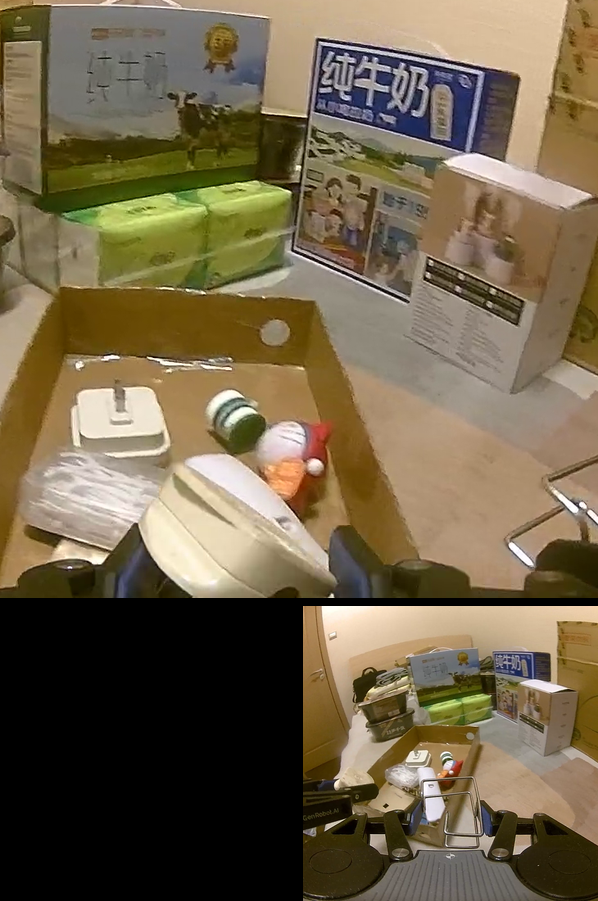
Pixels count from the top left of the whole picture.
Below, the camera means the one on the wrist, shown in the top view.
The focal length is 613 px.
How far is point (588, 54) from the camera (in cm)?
47.1
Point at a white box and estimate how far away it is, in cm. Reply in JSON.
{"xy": [501, 272], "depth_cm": 49.6}
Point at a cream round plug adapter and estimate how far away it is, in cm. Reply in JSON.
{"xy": [234, 546], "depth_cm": 12.6}
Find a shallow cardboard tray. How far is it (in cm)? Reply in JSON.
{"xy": [17, 411], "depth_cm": 35.9}
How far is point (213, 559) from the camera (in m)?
0.13
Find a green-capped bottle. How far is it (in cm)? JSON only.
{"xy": [234, 423], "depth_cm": 40.9}
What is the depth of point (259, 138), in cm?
67.5
